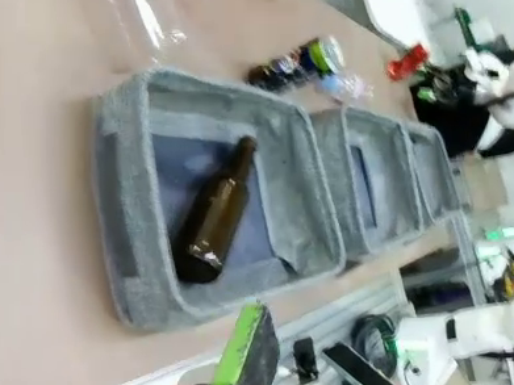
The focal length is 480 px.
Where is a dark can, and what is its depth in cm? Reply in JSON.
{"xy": [317, 59], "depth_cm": 61.9}
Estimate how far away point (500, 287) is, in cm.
218.4
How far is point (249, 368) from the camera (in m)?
0.111
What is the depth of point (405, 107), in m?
1.264
